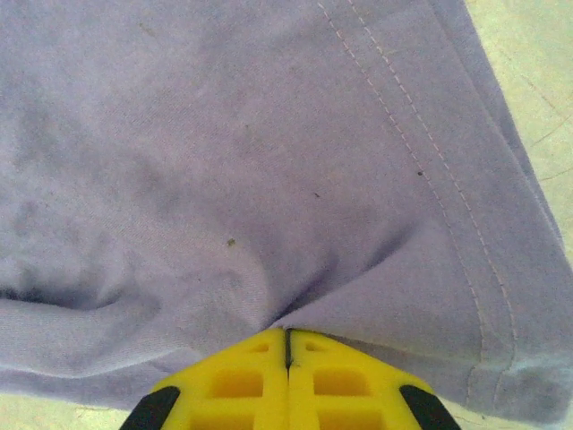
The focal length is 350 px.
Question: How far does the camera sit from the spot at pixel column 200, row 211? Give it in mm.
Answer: about 116 mm

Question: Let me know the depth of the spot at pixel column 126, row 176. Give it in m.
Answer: about 0.119 m

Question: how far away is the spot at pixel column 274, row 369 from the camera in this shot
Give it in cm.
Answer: about 6.9 cm

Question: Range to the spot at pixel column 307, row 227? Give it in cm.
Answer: about 11.3 cm

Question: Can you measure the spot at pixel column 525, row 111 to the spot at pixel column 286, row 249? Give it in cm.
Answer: about 7.8 cm

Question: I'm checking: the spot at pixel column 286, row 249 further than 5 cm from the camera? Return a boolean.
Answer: true

